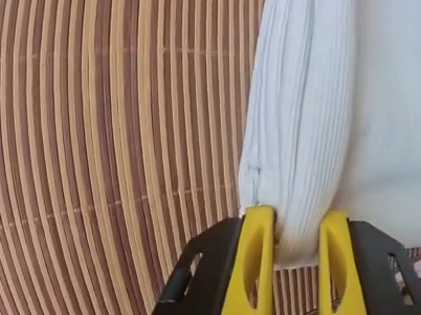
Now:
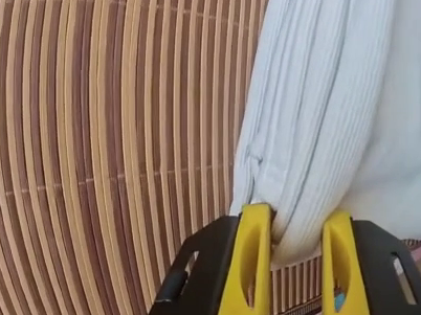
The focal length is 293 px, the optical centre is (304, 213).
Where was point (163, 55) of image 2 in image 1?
[174, 90]
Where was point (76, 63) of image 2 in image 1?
[99, 103]
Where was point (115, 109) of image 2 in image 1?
[136, 140]
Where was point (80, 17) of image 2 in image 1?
[97, 63]
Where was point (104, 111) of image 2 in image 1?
[126, 142]
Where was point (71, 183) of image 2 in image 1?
[102, 205]
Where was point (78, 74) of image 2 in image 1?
[101, 113]
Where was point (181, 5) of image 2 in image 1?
[186, 44]
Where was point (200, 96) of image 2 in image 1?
[210, 123]
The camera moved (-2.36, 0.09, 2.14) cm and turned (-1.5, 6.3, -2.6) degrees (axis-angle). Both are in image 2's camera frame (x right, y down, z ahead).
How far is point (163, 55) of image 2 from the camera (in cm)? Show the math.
In image 1: (174, 90)
Lens distortion: too large to triangulate
Depth by eye ≈ 17.3 cm
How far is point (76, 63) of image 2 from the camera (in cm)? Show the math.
In image 1: (99, 103)
Lens distortion: too large to triangulate
Depth by eye ≈ 13.4 cm
